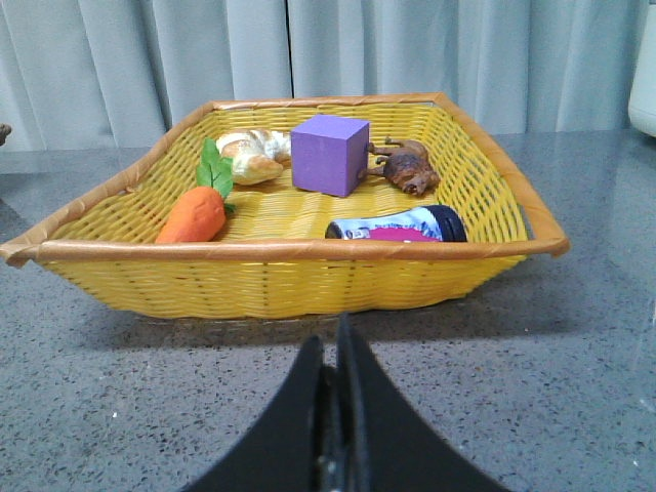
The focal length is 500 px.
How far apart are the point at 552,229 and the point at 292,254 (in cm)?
13.5

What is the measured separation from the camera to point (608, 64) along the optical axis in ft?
2.25

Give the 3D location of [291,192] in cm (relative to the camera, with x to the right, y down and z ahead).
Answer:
(-3.3, -4.2, 50.7)

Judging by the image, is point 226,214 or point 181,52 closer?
point 226,214

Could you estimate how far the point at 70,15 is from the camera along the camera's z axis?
0.72 metres

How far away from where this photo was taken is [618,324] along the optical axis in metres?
0.29

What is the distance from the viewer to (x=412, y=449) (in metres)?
0.07

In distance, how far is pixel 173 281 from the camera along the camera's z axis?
0.887 feet

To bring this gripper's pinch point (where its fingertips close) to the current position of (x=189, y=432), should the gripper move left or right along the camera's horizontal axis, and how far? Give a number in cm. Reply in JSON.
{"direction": "left", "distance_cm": 6.4}

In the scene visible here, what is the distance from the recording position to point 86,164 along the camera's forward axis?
0.70 m

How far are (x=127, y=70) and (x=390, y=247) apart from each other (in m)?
0.63

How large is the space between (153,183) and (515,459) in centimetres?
34.5

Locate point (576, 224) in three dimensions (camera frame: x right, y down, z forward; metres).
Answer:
(0.207, -0.008, 0.418)

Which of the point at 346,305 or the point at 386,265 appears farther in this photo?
the point at 346,305

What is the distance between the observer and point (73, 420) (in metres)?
0.24

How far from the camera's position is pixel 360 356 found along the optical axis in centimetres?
9.9

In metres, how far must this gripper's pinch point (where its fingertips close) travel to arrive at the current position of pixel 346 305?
0.18

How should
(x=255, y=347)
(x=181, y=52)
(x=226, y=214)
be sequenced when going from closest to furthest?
(x=255, y=347)
(x=226, y=214)
(x=181, y=52)

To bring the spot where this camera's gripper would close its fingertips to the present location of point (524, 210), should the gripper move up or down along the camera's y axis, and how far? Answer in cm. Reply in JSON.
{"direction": "up", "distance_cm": 4.6}

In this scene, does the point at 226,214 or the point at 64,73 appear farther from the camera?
the point at 64,73

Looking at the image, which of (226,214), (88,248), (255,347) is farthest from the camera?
(226,214)

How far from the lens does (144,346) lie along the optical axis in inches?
11.52

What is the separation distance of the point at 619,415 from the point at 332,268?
0.476 ft

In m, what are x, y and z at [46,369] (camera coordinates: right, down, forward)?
(-0.152, 0.074, 0.278)

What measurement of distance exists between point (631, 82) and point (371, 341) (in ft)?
2.06

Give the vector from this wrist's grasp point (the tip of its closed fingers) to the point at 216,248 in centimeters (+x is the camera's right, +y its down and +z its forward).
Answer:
(-5.6, -2.5, 13.3)

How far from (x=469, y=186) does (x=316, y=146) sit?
5.98 inches
